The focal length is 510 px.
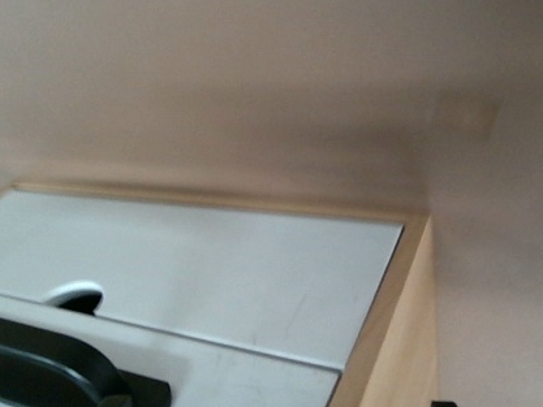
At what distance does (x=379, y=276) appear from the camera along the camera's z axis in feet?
0.795

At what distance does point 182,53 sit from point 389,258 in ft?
0.513

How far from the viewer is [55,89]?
1.129 ft

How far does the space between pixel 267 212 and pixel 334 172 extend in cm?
5.1

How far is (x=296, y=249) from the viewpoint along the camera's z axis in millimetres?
275

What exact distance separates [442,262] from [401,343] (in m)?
0.070

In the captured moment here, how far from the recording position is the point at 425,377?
29.9 centimetres

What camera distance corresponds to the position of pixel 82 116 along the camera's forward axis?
0.349 m

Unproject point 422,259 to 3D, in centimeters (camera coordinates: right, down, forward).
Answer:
(8.1, 3.0, 26.2)

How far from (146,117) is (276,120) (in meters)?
0.091

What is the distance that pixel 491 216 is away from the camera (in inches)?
10.07

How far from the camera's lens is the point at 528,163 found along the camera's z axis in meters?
0.231

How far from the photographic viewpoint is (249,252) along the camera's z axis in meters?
0.283

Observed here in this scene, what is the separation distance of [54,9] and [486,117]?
0.247 metres

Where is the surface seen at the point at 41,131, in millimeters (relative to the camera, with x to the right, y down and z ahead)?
(-164, -51, 378)

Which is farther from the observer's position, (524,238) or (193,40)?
(193,40)

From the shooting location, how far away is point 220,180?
0.327 m

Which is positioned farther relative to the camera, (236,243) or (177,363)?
(236,243)

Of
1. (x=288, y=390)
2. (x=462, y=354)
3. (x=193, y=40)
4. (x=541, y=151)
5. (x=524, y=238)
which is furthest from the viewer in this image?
(x=462, y=354)

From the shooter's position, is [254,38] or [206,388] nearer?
[206,388]

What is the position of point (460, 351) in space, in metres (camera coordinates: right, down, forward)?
(0.127, 0.100, 0.325)

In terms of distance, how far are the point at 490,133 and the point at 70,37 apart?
244 mm

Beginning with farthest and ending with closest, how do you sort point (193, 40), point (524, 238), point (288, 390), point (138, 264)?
point (138, 264) → point (193, 40) → point (524, 238) → point (288, 390)
